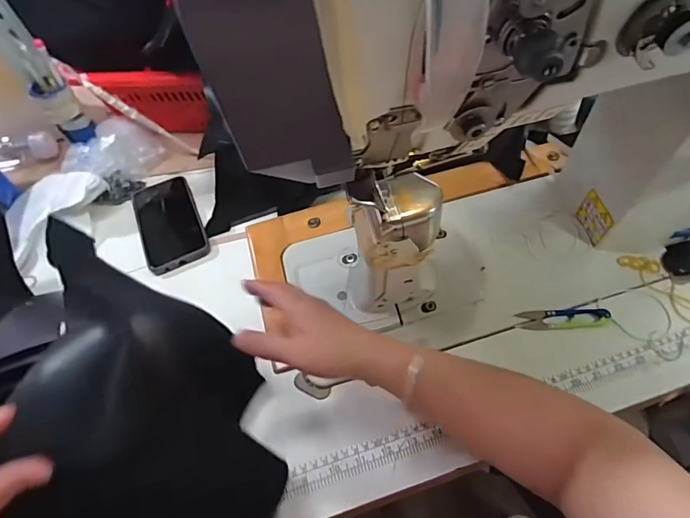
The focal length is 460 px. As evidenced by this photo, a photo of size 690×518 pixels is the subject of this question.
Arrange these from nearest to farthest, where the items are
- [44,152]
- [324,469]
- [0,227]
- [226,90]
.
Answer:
1. [226,90]
2. [324,469]
3. [0,227]
4. [44,152]

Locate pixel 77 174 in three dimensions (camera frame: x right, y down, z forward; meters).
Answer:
(-0.355, -0.118, 0.665)

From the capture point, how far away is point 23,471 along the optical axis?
0.922 feet

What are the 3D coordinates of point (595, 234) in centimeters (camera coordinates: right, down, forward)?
(29.9, -3.0, 51.4)

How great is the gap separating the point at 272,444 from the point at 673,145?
1.499ft

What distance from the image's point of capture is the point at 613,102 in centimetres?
40.2

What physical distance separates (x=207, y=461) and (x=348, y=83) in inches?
12.68

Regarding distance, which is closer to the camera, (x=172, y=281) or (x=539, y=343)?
(x=539, y=343)

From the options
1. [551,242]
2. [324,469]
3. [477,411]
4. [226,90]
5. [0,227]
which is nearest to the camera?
[226,90]

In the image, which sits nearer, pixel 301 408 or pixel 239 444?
pixel 239 444

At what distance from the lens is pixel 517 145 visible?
59.1 cm

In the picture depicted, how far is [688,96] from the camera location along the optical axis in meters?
0.32

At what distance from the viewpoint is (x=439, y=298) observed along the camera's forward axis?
518mm

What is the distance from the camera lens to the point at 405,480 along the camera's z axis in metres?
0.43

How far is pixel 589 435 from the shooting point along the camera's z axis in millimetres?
336

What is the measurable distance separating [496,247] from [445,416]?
236mm

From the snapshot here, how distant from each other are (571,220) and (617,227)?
0.07 metres

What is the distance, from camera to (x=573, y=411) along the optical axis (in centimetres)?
35.5

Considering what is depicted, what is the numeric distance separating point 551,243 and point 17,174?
2.530 feet

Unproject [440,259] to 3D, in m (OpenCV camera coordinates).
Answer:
(0.115, -0.001, 0.535)

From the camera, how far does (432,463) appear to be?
428mm

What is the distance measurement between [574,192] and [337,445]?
15.77 inches

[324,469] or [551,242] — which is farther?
[551,242]
